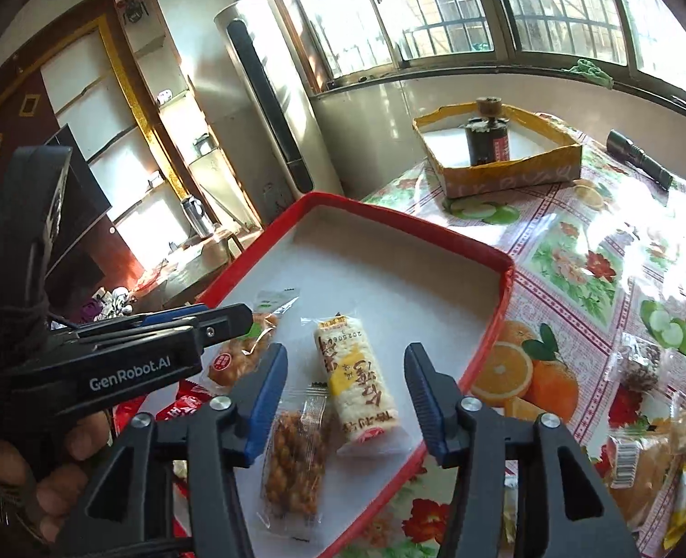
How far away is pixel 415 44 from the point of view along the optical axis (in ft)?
3.776

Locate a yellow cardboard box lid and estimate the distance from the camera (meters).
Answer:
(509, 166), 0.230 meters

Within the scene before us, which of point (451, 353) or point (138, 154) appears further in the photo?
point (138, 154)

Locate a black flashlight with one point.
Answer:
(640,159)

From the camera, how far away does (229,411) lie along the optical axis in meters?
0.073

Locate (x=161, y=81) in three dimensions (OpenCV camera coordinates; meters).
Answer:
(-1.160, -1.260, 1.174)

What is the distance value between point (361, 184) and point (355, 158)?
22.5 centimetres

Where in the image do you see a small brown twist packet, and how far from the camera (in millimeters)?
[297,454], 136 millimeters

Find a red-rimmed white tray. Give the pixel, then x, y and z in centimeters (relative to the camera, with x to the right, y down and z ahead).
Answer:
(493, 331), at (8.4, 2.9, 13.9)

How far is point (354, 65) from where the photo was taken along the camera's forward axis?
1.513 m

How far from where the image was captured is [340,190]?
6.602ft

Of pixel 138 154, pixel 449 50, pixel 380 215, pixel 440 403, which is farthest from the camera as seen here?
pixel 138 154

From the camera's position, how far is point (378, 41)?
1226 mm

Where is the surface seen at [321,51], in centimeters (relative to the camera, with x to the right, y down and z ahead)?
(-15.2, -160.6, 150.3)

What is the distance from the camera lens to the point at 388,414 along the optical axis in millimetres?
139

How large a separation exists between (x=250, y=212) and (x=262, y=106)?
2.593 ft

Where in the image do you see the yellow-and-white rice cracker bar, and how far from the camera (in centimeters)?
[356, 381], 15.3 centimeters

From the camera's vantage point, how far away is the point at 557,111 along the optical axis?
0.724 m

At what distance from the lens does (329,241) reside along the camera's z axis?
24.7 cm

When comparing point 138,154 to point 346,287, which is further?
point 138,154

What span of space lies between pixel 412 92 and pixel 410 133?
0.262 m

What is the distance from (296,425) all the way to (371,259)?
135 millimetres
